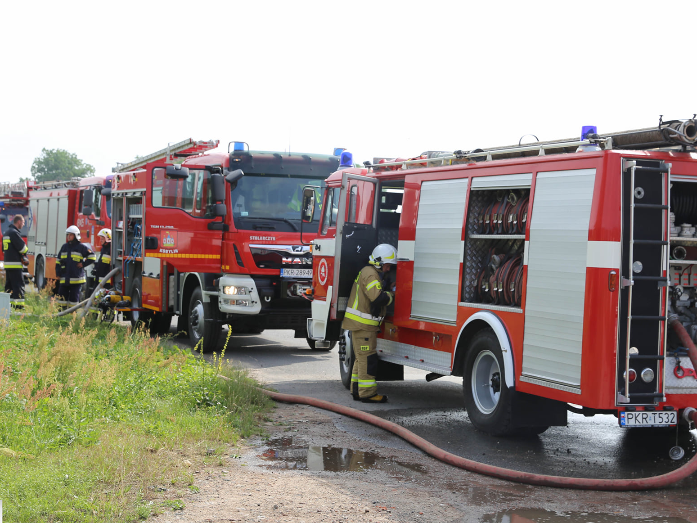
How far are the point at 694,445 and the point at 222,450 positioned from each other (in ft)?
14.1

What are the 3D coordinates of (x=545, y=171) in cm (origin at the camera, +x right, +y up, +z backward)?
(165, 75, -714)

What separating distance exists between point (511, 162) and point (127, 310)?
32.3ft

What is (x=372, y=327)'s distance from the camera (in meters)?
9.49

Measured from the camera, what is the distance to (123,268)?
15741 mm

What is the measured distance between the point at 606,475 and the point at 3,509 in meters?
4.36

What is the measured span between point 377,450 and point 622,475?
2.04m

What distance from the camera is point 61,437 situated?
22.3 feet

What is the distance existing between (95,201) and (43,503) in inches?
596

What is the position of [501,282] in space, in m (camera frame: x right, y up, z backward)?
(1.39, -0.19, -7.80)

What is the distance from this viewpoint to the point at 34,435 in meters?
6.76

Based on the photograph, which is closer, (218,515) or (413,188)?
(218,515)

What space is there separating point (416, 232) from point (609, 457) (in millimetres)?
3081

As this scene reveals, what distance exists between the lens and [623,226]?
6.29 meters

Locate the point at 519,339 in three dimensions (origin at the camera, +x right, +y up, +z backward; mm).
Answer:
(1459, -660, -7260)

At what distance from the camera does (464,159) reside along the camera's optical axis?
8597mm

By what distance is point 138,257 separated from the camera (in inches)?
592

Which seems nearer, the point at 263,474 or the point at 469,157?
the point at 263,474

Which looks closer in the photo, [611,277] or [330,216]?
[611,277]

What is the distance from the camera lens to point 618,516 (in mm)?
5649

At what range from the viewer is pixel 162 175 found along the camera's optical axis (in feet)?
46.0

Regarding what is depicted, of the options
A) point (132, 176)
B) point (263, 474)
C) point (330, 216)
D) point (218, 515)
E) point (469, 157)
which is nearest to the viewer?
point (218, 515)

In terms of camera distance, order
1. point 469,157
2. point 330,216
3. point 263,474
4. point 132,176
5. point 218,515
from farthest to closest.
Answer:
point 132,176, point 330,216, point 469,157, point 263,474, point 218,515
